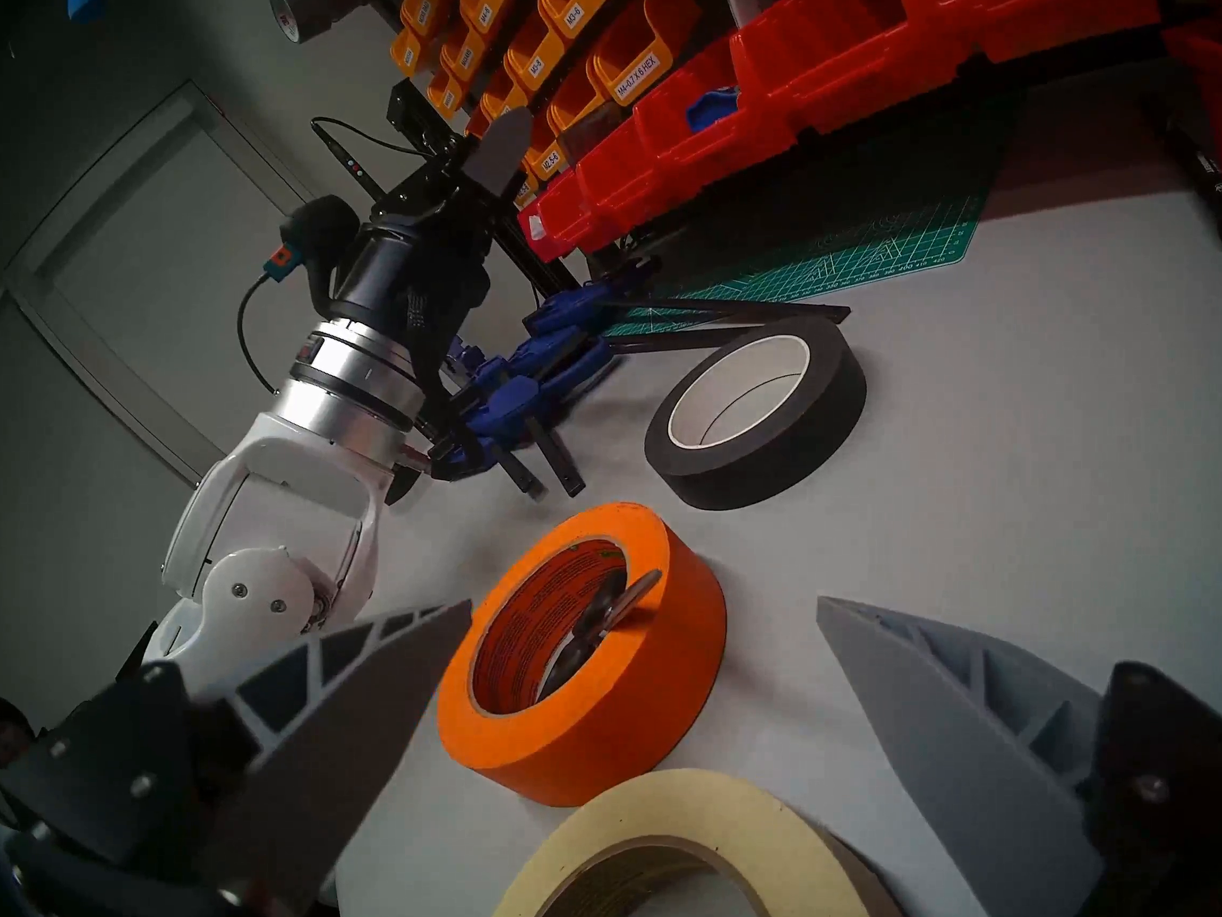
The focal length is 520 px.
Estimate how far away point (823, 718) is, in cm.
14.1
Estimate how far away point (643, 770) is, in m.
0.162
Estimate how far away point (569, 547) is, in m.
0.227
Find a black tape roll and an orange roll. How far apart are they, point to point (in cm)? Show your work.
Black tape roll: pixel (726, 467), depth: about 21.6 cm
Orange roll: pixel (612, 721), depth: about 15.2 cm
Difference in the image plane: about 8.8 cm
Depth difference = 21.6 - 15.2 = 6.4 cm
Straight-line distance = sqrt(difference in the image plane^2 + depth difference^2) = sqrt(8.8^2 + 6.4^2) = 10.9 cm
